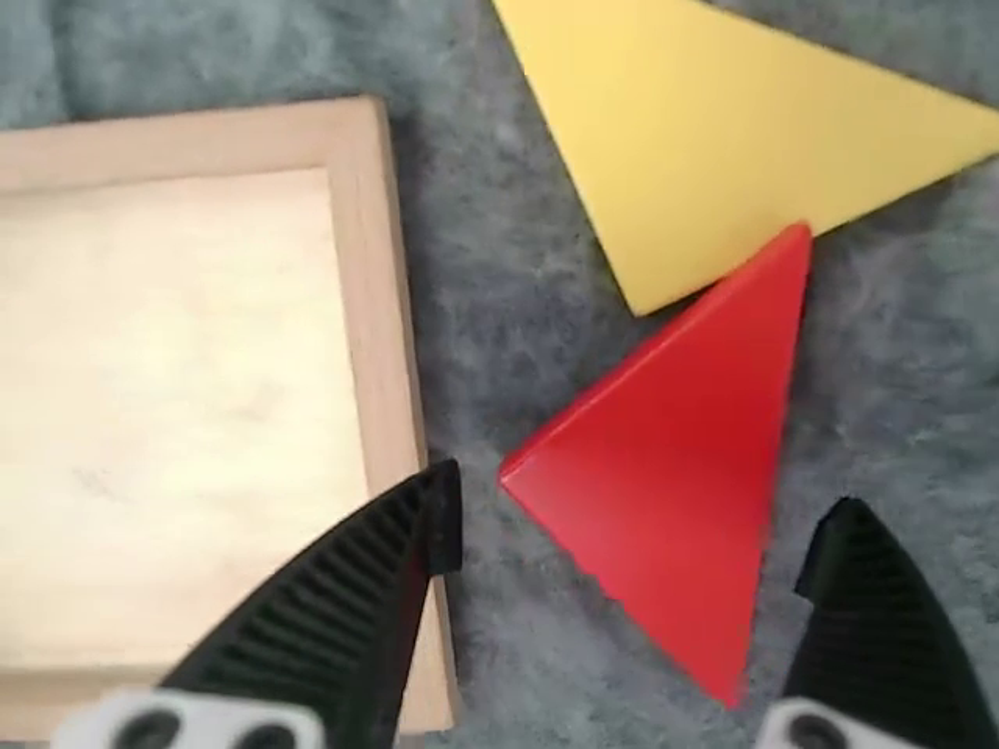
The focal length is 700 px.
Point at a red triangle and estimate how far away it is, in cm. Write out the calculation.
Pixel: (650, 479)
Endpoints: (542, 430), (775, 466)
Apparent span = √((775 - 542)² + (466 - 430)²) = 236 px
Physical span ≈ 4.1 cm
Distance from the camera = focal length × physical span / apparent span = 700 × 4.1 / 236 = 12.2 cm
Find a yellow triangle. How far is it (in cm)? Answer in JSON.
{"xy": [709, 131], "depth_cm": 11.6}
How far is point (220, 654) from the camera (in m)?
0.081
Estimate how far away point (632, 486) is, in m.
0.123
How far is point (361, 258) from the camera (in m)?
0.121
